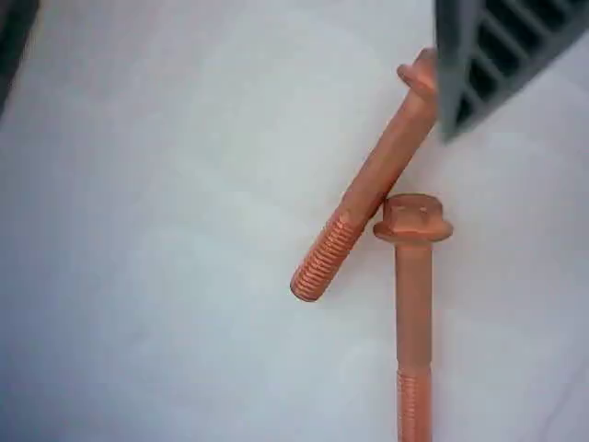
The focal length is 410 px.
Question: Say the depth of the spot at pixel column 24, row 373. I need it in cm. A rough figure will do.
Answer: 21 cm.

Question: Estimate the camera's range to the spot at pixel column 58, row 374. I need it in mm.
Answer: 207 mm.

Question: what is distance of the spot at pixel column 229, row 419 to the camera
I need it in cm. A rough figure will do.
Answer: 21 cm.

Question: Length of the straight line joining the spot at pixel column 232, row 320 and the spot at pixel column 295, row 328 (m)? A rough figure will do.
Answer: 0.03 m.

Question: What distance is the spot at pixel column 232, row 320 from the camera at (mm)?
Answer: 217 mm.

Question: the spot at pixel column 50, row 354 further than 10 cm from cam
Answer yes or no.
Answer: Yes.

